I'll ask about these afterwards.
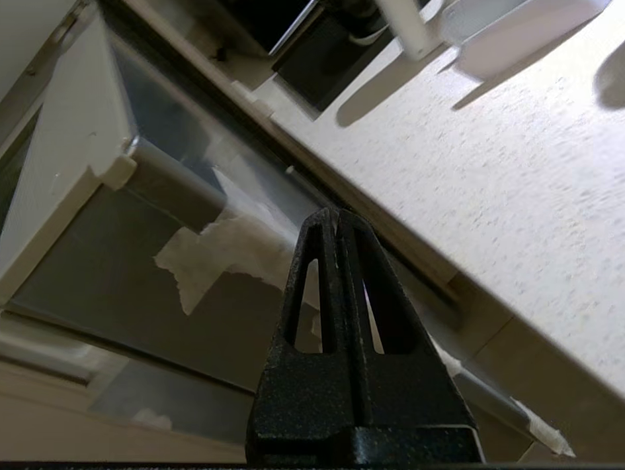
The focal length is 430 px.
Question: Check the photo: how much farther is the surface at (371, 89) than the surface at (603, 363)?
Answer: 13.3 in

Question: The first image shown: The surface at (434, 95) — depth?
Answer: 20.5 in

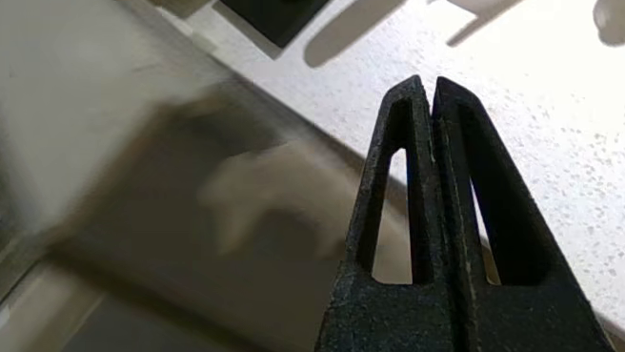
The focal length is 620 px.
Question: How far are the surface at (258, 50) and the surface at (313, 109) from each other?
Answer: 6.5 in

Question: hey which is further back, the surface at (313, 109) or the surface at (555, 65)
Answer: the surface at (313, 109)

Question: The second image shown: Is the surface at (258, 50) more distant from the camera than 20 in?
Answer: yep

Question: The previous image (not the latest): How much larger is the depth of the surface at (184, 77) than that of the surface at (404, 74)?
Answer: 3.9 in

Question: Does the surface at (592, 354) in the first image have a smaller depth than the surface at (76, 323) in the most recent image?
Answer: yep

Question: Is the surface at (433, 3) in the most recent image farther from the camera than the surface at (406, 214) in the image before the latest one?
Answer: yep

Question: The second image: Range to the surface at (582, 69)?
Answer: 18.1 in

